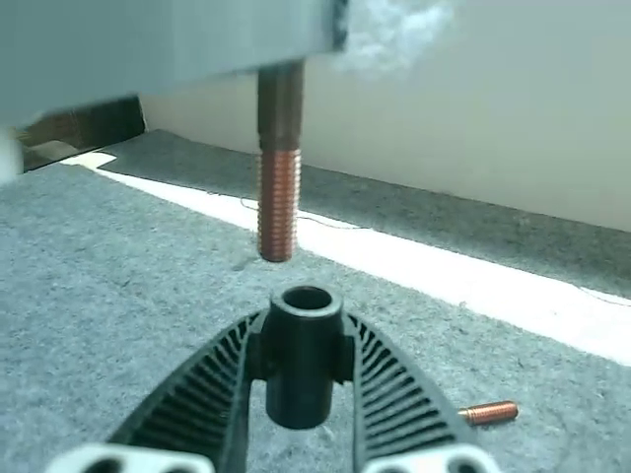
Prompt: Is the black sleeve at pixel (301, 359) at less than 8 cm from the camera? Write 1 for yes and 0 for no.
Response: 0

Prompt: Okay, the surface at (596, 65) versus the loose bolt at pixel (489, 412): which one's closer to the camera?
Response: Closer: the loose bolt at pixel (489, 412)

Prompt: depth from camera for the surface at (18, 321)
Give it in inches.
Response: Somewhere near 13.5 in.

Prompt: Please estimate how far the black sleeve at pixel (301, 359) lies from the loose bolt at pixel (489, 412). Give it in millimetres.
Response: Around 178 mm, point to point.

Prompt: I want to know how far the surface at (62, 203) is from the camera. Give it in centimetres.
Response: Its depth is about 53.2 cm.

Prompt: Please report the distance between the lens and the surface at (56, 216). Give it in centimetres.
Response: 50.3 cm, roughly.

